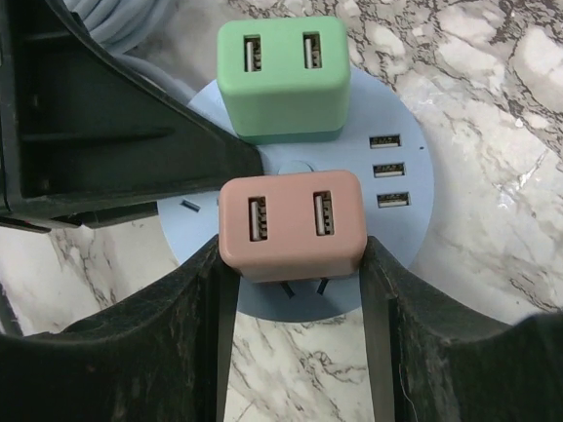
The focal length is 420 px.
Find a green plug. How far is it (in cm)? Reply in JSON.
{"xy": [284, 70], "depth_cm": 12.6}
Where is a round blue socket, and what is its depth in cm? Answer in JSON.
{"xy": [379, 149], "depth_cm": 17.0}
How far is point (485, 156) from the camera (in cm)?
18.0
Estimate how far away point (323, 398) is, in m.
0.206
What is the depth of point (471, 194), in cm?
18.1
